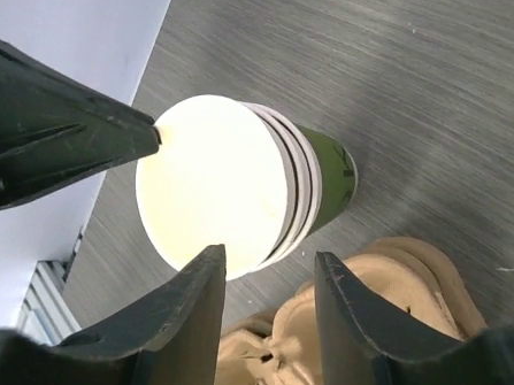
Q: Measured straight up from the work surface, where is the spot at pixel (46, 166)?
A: about 208 millimeters
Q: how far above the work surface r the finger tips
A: about 189 millimeters
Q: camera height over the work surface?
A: about 305 millimeters
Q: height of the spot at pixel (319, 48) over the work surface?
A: about 0 millimeters
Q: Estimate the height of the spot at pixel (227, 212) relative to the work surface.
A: about 153 millimeters
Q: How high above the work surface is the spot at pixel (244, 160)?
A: about 156 millimeters
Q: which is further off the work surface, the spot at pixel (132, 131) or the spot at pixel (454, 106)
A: the spot at pixel (132, 131)
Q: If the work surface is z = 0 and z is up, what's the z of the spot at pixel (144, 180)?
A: about 165 millimeters
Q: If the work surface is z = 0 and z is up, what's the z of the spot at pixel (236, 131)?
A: about 159 millimeters
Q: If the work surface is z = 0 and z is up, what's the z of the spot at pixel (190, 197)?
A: about 156 millimeters
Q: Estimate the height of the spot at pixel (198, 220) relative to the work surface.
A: about 155 millimeters
